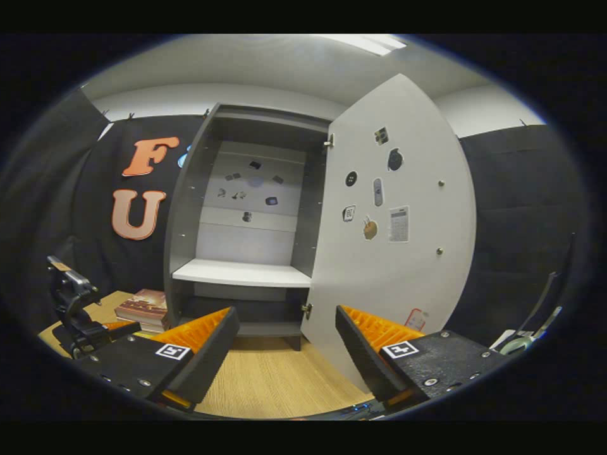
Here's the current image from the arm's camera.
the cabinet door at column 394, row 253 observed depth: 14.0 centimeters.
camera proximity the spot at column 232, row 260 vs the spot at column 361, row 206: The spot at column 361, row 206.
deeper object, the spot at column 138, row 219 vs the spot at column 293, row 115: The spot at column 138, row 219.
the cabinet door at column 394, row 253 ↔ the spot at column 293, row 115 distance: 31.1 centimeters.
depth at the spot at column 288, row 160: 44.7 centimeters.
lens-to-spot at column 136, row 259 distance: 45.0 centimeters.
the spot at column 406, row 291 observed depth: 11.9 centimeters.
